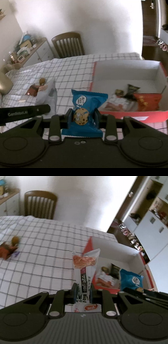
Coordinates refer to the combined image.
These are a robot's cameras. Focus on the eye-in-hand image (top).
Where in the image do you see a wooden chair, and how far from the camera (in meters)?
(68, 44), 1.226 meters

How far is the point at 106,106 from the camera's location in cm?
32.3

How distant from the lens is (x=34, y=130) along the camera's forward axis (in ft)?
0.20

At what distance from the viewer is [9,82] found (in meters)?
0.63

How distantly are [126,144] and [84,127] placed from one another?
0.240 ft

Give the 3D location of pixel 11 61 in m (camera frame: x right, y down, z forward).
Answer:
(-0.785, -0.260, 0.811)

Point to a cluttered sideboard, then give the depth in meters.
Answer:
[33,51], 0.989 meters

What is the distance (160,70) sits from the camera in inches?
11.36

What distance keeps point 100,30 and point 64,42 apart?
1.654 ft

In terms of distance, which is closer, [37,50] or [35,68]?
[35,68]

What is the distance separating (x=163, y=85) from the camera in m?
0.27

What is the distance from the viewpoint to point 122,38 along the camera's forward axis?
3.499ft

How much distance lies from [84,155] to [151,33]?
3.28 metres

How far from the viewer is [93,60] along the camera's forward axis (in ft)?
1.87

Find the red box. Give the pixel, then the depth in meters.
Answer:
(163, 113), 0.188 meters

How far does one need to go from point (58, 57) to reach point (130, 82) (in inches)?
49.39

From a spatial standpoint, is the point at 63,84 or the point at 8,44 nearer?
the point at 63,84

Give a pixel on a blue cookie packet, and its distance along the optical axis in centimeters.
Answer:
(86, 100), 12.9 centimeters

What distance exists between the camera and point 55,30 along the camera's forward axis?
1105 mm

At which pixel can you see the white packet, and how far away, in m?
[48,93], 0.178 m

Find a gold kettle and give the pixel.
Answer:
[0, 81]

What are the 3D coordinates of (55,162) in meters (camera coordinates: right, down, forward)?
(-0.014, 0.038, 0.034)

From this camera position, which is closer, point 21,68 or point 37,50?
point 21,68
